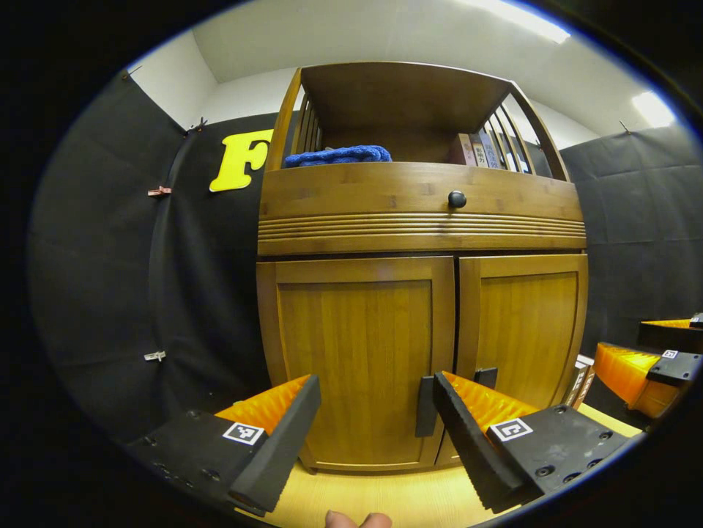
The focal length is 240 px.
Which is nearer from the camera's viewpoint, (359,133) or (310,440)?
(310,440)

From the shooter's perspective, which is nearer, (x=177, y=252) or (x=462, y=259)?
(x=462, y=259)

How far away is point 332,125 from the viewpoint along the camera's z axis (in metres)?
0.69

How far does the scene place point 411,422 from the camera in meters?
0.30

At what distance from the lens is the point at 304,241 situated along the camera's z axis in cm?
32.0

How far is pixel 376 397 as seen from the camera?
0.31 meters

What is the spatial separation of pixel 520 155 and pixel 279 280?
0.73m

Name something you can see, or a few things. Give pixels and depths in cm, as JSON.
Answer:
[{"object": "shoe cabinet", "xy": [419, 220], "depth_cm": 30.8}]

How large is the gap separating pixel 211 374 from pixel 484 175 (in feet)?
3.71

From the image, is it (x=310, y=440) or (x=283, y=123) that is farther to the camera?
(x=283, y=123)

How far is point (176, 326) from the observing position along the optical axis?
2.357ft

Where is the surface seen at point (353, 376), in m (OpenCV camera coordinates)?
(0.000, 0.190, 0.313)

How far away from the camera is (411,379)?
0.997 ft

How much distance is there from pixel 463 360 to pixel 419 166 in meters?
0.34

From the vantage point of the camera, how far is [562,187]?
0.28m

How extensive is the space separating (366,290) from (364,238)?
8.0cm

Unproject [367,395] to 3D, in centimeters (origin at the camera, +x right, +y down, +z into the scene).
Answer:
(2.1, 23.0, 30.9)

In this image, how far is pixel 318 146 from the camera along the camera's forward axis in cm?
67.6
